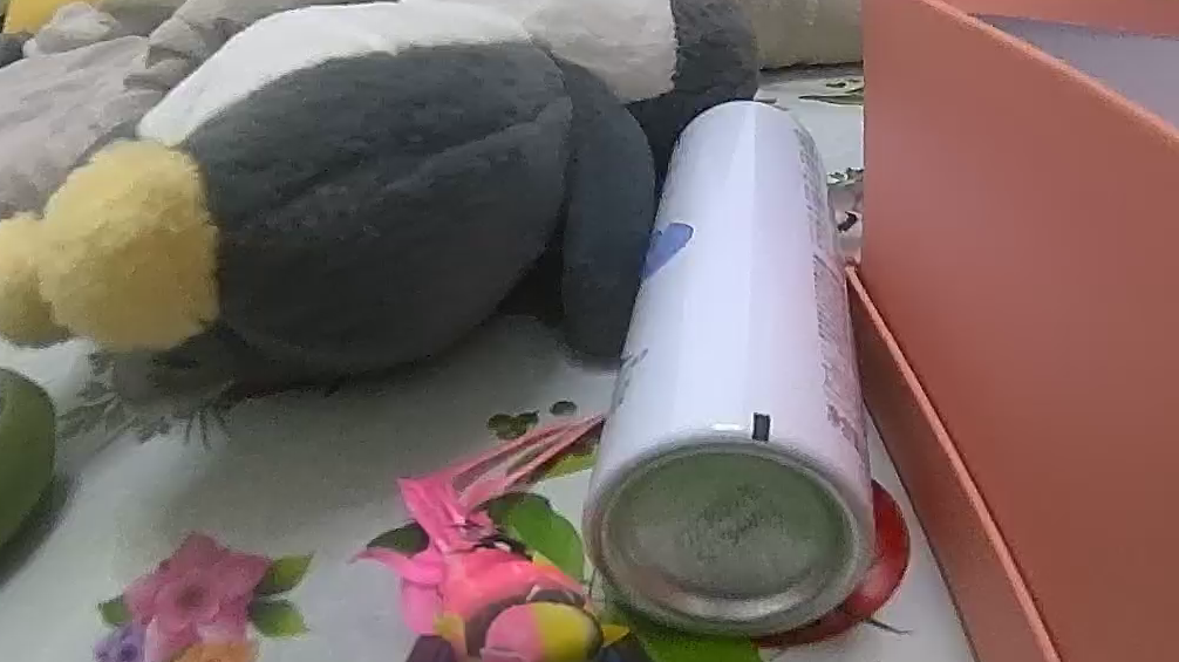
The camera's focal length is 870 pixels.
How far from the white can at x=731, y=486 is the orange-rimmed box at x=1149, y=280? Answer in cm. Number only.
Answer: 8.8
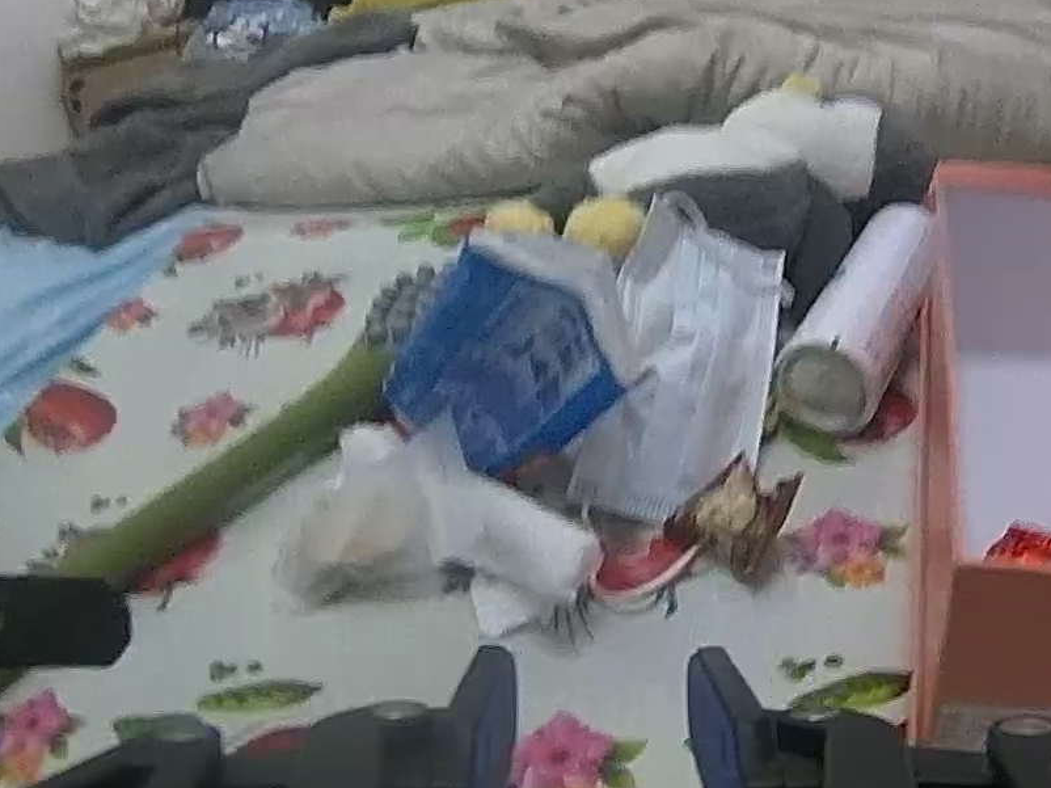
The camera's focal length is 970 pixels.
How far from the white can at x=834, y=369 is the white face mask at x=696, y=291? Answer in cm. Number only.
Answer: 8.4
